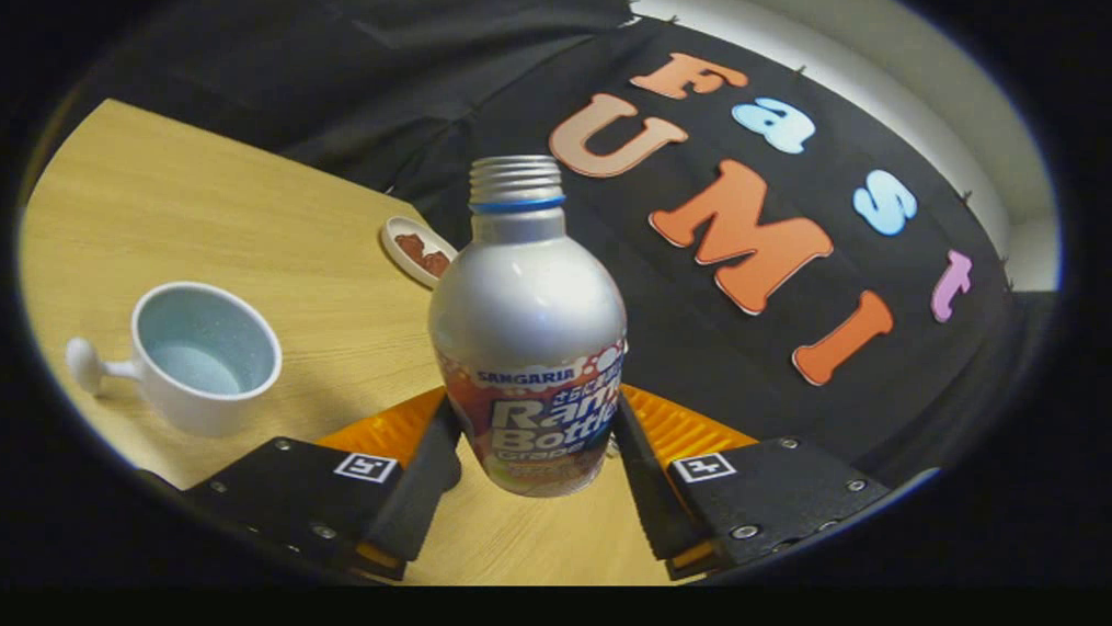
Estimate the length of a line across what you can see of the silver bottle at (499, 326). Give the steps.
Physical size ≈ 5.8 cm
Edges: (430, 326), (626, 326)
Size in the image = 626 − 430 = 196 px
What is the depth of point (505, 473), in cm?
11.7
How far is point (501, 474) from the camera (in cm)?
11.9
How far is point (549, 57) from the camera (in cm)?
83.0
